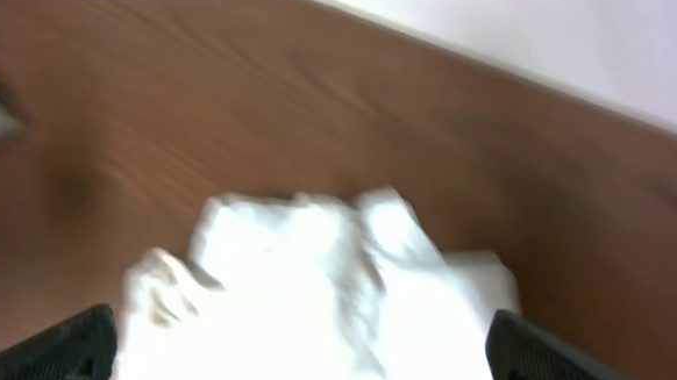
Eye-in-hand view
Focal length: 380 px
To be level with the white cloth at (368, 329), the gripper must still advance 20.0 centimeters.
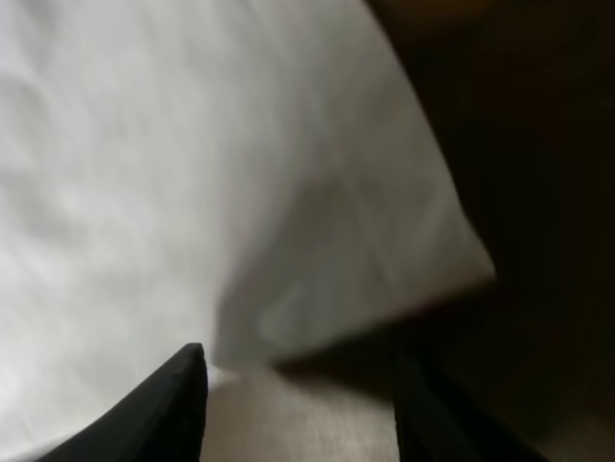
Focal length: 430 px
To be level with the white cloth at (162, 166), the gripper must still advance 3.3 centimeters.
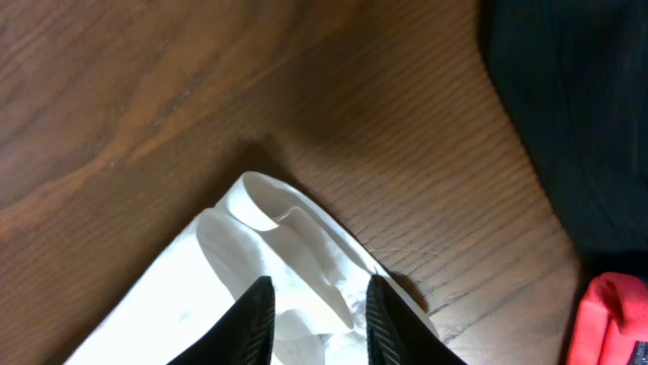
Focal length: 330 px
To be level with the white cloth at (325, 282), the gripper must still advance 5.4 centimeters.
